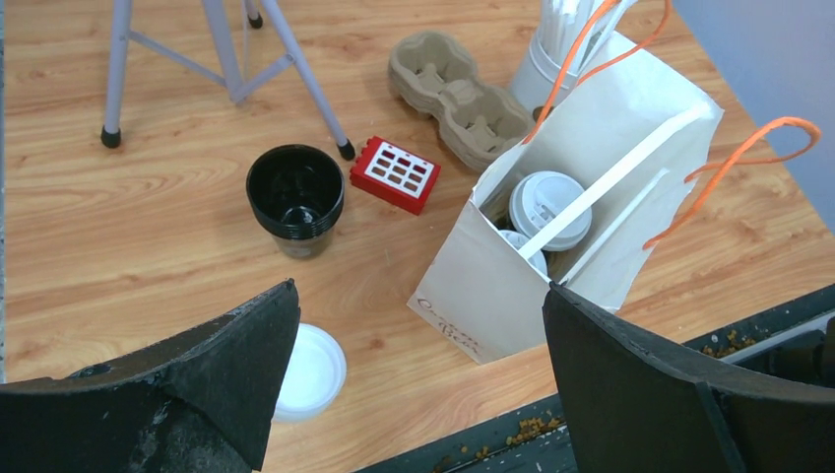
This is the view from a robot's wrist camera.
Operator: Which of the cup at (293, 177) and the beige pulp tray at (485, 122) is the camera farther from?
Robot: the beige pulp tray
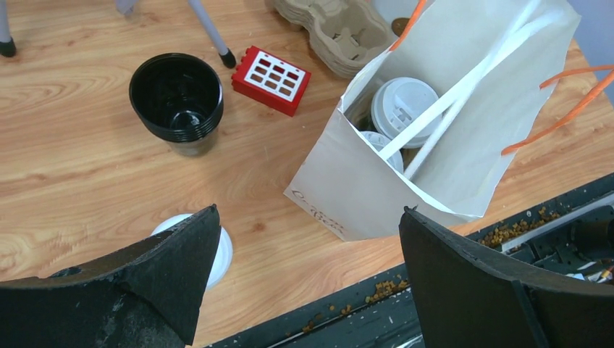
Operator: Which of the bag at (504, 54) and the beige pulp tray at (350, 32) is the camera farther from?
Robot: the beige pulp tray
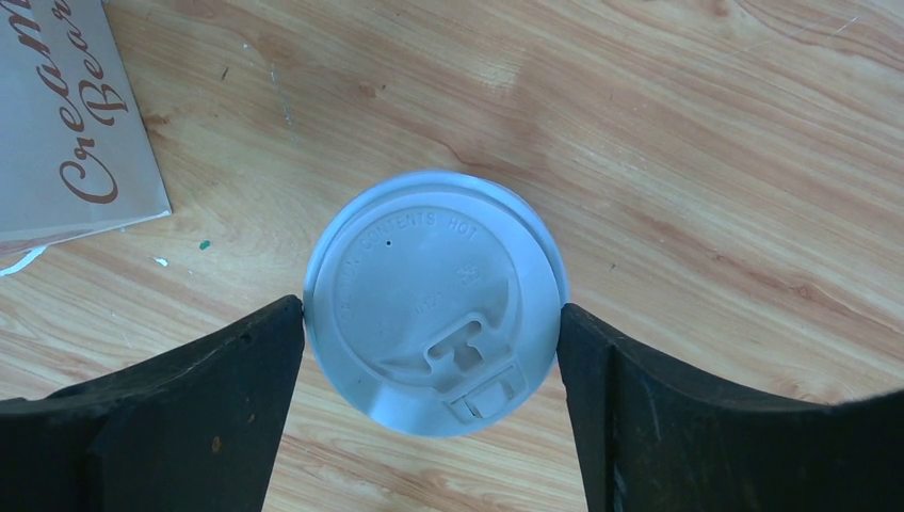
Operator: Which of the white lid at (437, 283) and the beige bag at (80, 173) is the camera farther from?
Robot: the beige bag
